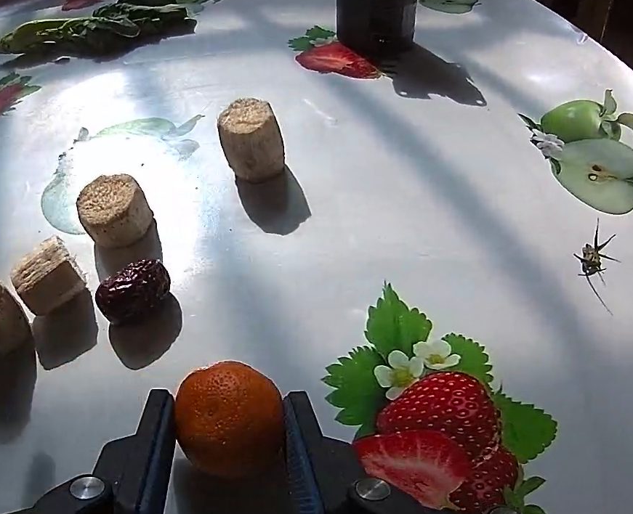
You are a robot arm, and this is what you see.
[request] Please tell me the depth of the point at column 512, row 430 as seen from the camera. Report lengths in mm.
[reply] 126
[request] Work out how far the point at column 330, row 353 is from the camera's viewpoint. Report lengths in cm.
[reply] 14.2
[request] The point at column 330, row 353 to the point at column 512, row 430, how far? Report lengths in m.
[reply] 0.066
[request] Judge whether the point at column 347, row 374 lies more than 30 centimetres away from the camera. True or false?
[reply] False.
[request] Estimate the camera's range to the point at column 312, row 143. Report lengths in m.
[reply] 0.214
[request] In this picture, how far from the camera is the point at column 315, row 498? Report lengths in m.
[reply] 0.075
